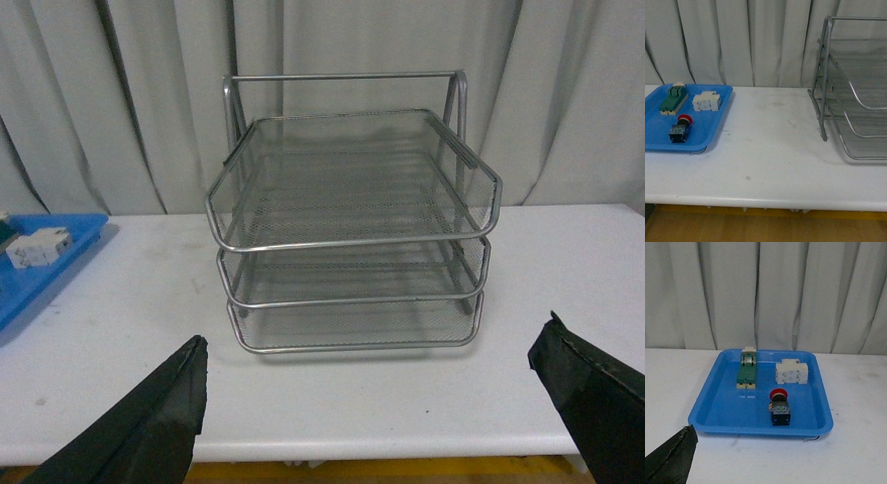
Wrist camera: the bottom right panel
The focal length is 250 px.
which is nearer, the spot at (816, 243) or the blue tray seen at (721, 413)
The blue tray seen at (721, 413), it seems.
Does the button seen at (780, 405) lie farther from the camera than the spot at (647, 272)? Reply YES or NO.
NO
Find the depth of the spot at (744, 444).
Roughly 43.7 centimeters.
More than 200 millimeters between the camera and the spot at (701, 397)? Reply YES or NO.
YES
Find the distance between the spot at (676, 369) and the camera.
Approximately 66.4 centimeters.
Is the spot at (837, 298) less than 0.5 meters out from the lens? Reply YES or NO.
NO
